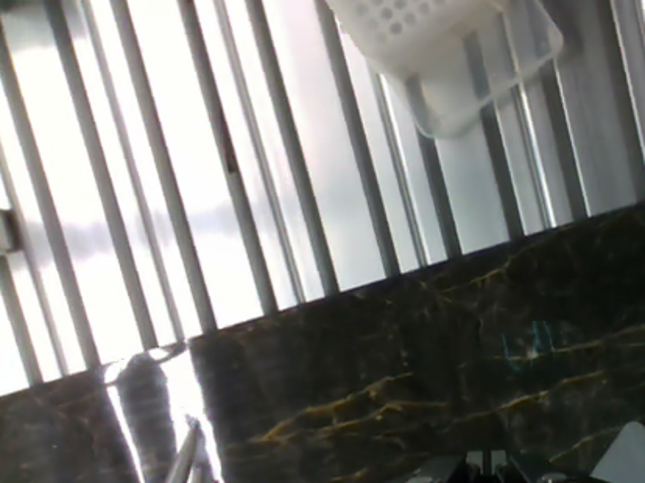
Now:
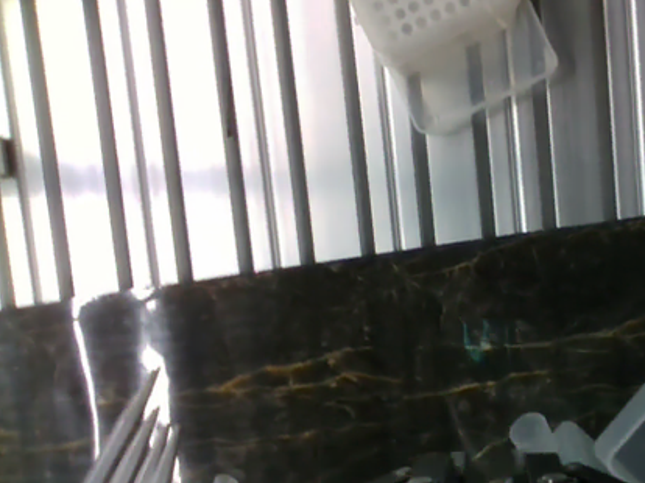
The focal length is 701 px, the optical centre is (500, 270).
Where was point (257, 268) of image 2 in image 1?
[282, 307]
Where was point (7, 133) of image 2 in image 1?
[6, 204]
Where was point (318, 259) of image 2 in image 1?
[342, 288]
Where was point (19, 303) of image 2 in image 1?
[46, 378]
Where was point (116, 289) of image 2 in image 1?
[140, 349]
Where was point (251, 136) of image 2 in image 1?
[253, 170]
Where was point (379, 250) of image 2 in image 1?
[404, 269]
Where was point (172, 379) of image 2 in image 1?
[212, 435]
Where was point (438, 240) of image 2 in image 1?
[464, 250]
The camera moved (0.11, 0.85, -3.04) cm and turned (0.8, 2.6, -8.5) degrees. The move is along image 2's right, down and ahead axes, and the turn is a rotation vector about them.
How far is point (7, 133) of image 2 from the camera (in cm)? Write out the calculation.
Match in image 1: (6, 204)
Lens distortion: small
With the camera's turn undone = (6, 204) rotated by (-0.8, -2.6, 8.5) degrees = (-27, 135)
Shift in x = -27 − 7 = -34 px
Pixels from centre = -27 − 500 = -527 px
Depth = (focal length × move right − pixels from centre × move ahead) ÷ shift = (701 × 0.11 − (-527) × (-3.04)) ÷ (-34) = (77.11 − 1602.08) ÷ (-34) = -1524.97 ÷ (-34) = 44.9 cm
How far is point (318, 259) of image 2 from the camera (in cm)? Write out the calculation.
Match in image 1: (342, 288)
Lens distortion: small
With the camera's turn undone = (342, 288) rotated by (-0.8, -2.6, 8.5) degrees = (307, 272)
Shift in y = 272 − 259 = 13 px
Pixels from centre = 272 − 270 = 2 px
Depth = (focal length × move down − pixels from centre × move ahead) ÷ shift = (701 × 0.85 − 2 × (-3.04)) ÷ 13 = (595.85 − (-6.08)) ÷ 13 = 601.93 ÷ 13 = 46.3 cm
